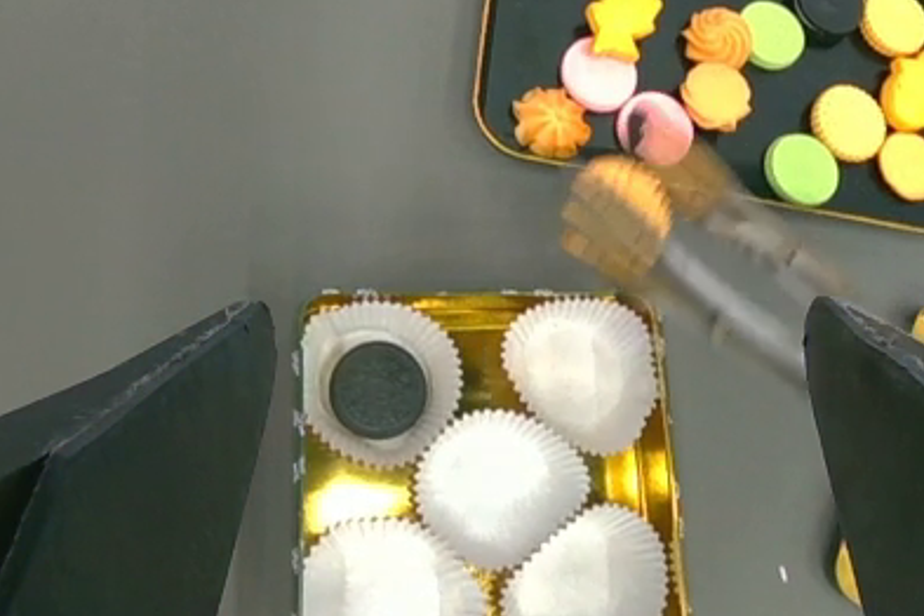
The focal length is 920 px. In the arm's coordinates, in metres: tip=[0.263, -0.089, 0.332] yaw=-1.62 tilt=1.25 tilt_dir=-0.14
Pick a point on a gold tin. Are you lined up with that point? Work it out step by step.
Gold tin: pixel (339, 490)
Spot straight below the gripper: (366, 475)
Error right in the image ~ -0.012 m
Error up in the image ~ -0.007 m
Image right, in the arm's axes = (cos(yaw), sin(yaw)) = (cos(-1.62), sin(-1.62)) = (-0.049, -0.999)
Image up, in the arm's axes = (-sin(yaw), cos(yaw)) = (0.999, -0.049)
Move = error right * image right + error up * image up = -0.012 * (-0.049, -0.999) + (-0.007) * (0.999, -0.049) = (-0.006, 0.012) m
Target = tip + move = (0.263, -0.089) + (-0.006, 0.012) = (0.257, -0.077) m
Distance to move = sqrt((-0.006)**2 + 0.012**2) = 0.013 m
Lined up (within 0.02 m)? 0.013 < 0.02, so yes
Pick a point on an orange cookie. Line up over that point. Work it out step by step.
Orange cookie: pixel (715, 90)
Spot straight below the gripper: (366, 475)
Error right in the image ~ 0.183 m
Error up in the image ~ 0.218 m
Image right, in the arm's axes = (cos(yaw), sin(yaw)) = (cos(-1.62), sin(-1.62)) = (-0.049, -0.999)
Image up, in the arm's axes = (-sin(yaw), cos(yaw)) = (0.999, -0.049)
Move = error right * image right + error up * image up = 0.183 * (-0.049, -0.999) + 0.218 * (0.999, -0.049) = (0.209, -0.193) m
Target = tip + move = (0.263, -0.089) + (0.209, -0.193) = (0.472, -0.282) m
Distance to move = sqrt(0.209**2 + (-0.193)**2) = 0.284 m
Lined up already (within 0.02 m)? 0.284 >= 0.02, so no
